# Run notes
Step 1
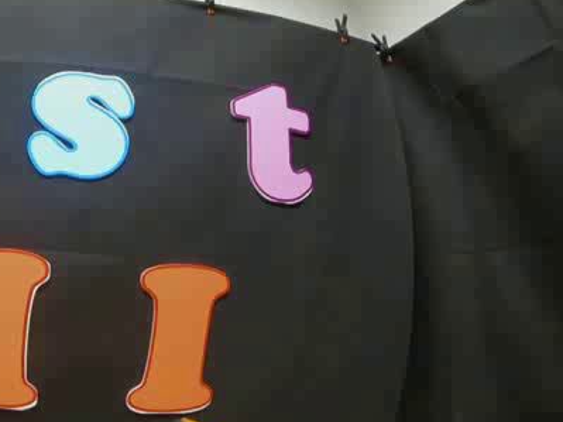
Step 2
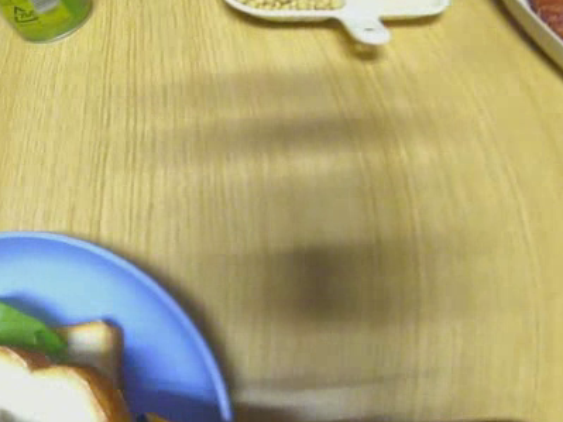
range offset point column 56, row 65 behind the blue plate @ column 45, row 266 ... 8.4 cm
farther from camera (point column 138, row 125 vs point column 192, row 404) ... point column 138, row 125
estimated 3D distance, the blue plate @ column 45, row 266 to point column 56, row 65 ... 17.1 cm
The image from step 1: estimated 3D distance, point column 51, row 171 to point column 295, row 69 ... 61.0 cm
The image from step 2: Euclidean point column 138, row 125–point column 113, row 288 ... 11.3 cm
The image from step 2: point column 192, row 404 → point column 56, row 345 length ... 6.3 cm
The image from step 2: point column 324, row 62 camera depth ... 25.8 cm
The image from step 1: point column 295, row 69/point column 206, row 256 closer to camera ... point column 206, row 256
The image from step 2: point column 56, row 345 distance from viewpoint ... 16.4 cm
